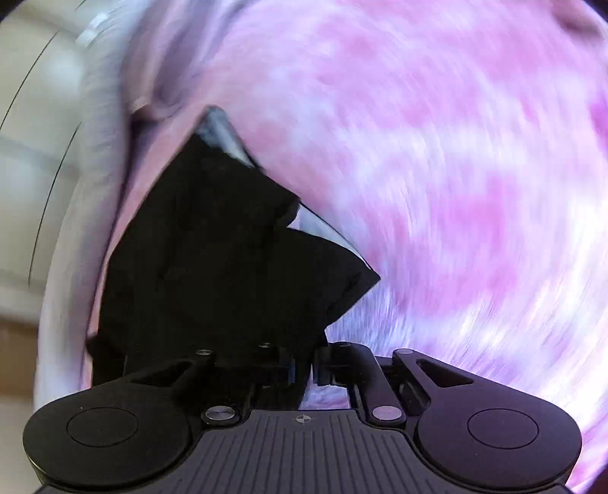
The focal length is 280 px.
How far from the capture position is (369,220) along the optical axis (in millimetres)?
183

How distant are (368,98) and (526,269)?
17.5 centimetres

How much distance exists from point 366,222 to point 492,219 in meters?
0.084

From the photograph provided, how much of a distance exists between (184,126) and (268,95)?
20.9cm

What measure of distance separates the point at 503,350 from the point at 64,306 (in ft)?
2.620

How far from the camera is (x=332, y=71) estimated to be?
225 mm

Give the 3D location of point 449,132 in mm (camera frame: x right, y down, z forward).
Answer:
(104, -92, 154)

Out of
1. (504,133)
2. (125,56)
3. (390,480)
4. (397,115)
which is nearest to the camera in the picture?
(390,480)

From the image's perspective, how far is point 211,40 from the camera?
1.458 feet

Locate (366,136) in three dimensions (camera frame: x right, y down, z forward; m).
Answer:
(0.054, -0.100, 0.194)

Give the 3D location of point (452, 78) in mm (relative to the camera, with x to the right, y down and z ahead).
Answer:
(118, -144, 153)

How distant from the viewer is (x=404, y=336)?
0.157 metres

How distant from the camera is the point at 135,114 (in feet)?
1.581

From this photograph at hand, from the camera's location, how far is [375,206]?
18.3 cm

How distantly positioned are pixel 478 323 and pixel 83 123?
2.384 ft

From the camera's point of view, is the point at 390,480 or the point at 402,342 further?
the point at 402,342

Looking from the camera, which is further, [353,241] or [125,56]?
[125,56]

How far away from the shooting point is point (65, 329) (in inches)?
20.78

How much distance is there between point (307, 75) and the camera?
245mm

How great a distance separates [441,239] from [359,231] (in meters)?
0.057

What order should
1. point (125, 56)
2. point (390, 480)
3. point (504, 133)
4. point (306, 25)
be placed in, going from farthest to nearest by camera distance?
1. point (125, 56)
2. point (306, 25)
3. point (504, 133)
4. point (390, 480)

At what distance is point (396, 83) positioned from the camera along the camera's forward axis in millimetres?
183
